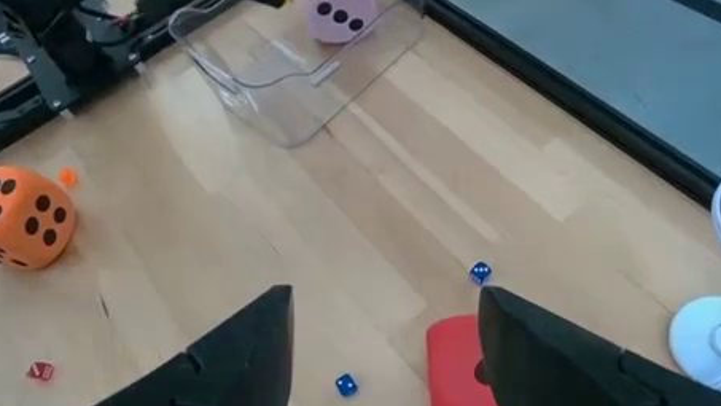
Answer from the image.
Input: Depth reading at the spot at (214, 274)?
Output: About 49.1 cm
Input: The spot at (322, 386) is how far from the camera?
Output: About 42.4 cm
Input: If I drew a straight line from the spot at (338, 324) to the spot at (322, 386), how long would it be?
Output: About 5.4 cm
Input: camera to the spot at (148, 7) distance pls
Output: About 36.9 cm
